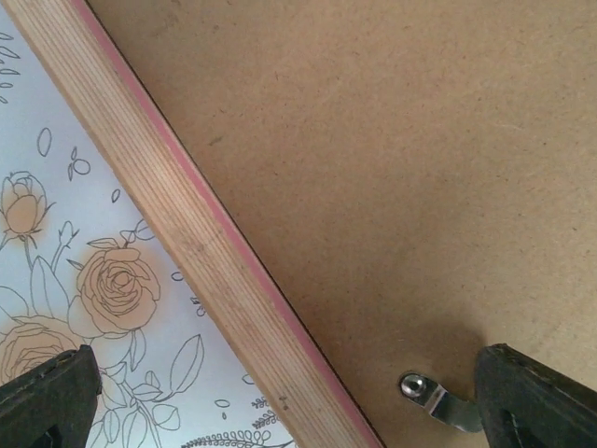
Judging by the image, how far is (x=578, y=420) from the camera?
0.064 m

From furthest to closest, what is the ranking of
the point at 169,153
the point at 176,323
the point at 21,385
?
1. the point at 176,323
2. the point at 169,153
3. the point at 21,385

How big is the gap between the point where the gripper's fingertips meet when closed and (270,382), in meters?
0.005

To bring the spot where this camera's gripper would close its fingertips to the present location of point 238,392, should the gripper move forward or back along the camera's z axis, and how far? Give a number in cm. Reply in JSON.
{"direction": "forward", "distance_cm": 2.3}

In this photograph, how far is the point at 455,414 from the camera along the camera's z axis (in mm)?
102

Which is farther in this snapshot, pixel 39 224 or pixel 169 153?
pixel 39 224

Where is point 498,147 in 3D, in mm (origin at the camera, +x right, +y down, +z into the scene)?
(47, -18, 97)

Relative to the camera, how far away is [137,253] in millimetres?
117

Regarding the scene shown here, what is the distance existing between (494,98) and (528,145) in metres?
0.013

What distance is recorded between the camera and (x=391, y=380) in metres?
0.105

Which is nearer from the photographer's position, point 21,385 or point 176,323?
point 21,385

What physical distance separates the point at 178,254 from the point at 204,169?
0.023 meters

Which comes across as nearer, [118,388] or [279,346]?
[279,346]

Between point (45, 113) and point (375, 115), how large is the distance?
0.313 feet

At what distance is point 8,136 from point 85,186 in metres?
0.029

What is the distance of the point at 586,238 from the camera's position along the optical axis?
0.097m

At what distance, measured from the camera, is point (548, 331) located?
0.100m

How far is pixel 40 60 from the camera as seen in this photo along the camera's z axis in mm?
93

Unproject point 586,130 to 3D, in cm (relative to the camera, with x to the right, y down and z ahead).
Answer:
(6.5, -2.1, 9.5)

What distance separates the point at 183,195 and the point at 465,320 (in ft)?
0.246

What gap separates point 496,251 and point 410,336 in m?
0.029

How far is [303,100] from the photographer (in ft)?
0.330

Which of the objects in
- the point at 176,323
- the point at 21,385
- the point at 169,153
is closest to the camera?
the point at 21,385

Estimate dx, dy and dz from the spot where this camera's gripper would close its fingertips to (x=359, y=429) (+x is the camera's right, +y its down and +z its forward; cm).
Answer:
(1.8, 1.5, 0.2)

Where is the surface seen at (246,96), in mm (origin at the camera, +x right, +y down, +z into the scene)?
(-13, -32, 101)

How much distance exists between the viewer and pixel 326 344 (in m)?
0.105

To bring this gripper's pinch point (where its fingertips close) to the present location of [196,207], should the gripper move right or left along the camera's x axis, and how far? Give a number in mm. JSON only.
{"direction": "left", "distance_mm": 20}
